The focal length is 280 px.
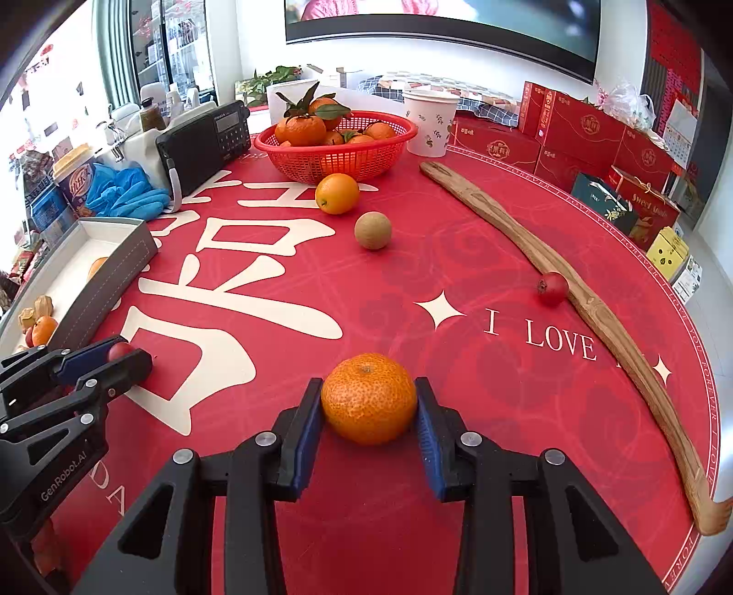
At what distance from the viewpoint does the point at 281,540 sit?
0.274 feet

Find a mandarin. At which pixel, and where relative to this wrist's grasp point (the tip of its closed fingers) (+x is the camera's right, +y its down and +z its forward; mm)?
(369, 397), offset (-1, -8, -37)

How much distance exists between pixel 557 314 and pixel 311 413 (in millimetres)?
159

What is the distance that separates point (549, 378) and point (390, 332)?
9.2cm

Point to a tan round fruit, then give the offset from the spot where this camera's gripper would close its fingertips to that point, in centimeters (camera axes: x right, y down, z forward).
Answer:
(372, 230), offset (0.1, -8.8, 4.4)

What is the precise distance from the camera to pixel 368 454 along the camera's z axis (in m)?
0.11

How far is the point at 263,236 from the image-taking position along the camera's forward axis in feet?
0.67

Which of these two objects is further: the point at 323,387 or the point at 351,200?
the point at 351,200

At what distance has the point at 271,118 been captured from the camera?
0.32 metres

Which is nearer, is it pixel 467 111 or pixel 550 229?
pixel 550 229

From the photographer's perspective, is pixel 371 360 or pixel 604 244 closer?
pixel 371 360

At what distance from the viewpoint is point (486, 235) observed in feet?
0.67

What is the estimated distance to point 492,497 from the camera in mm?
51

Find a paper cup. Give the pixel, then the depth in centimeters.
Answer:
(431, 121), 26.6 centimeters

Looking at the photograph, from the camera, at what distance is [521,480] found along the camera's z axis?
0.198 ft

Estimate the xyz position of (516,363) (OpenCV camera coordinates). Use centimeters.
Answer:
(7.8, 2.7, 13.5)

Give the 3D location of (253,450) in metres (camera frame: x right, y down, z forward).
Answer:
(-0.033, 0.039, 0.069)

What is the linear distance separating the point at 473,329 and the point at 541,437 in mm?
70

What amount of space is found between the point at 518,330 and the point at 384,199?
6.22 inches

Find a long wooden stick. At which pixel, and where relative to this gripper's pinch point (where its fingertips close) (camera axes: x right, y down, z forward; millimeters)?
(598, 314), offset (152, -36, 14)

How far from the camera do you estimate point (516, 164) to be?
102.4 centimetres
